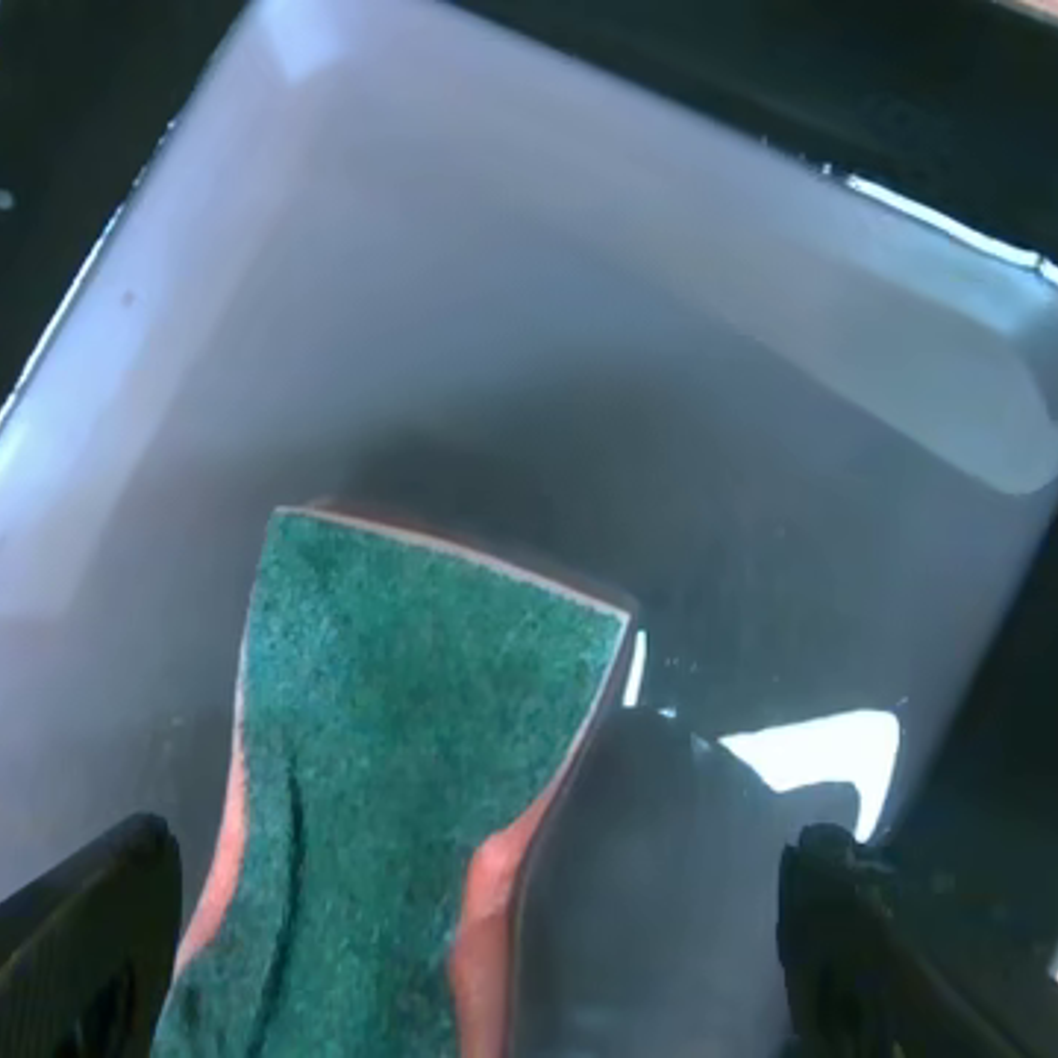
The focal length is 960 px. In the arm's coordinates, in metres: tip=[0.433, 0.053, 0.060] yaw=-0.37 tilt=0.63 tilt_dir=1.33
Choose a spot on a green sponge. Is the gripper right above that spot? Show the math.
Green sponge: at (430, 659)
Spot straight below the gripper: (500, 822)
Error right in the picture ~ -0.010 m
Error up in the picture ~ 0.022 m
Picture right, in the arm's axes = (cos(yaw), sin(yaw)) = (cos(-0.37), sin(-0.37)) = (0.932, -0.362)
Picture up, in the arm's axes = (-sin(yaw), cos(yaw)) = (0.362, 0.932)
Move = error right * picture right + error up * picture up = -0.010 * (0.932, -0.362) + 0.022 * (0.362, 0.932) = (-0.001, 0.024) m
New position = tip + move = (0.433, 0.053) + (-0.001, 0.024) = (0.432, 0.077) m
Distance to move = sqrt((-0.001)**2 + 0.024**2) = 0.024 m
Lined up (within 0.02 m)? 0.024 >= 0.02, so no
